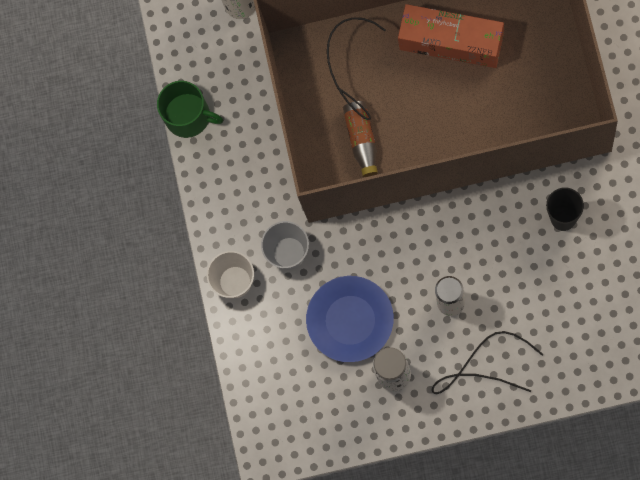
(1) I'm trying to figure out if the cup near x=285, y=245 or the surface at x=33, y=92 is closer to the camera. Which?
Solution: the cup near x=285, y=245
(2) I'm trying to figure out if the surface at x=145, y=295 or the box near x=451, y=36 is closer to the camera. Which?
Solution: the box near x=451, y=36
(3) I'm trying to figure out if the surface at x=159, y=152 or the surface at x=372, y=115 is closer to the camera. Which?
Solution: the surface at x=372, y=115
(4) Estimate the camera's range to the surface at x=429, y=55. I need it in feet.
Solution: approx. 13.2 feet
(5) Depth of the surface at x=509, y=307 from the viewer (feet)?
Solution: approx. 12.8 feet
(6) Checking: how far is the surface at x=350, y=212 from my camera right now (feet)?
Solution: approx. 13.0 feet
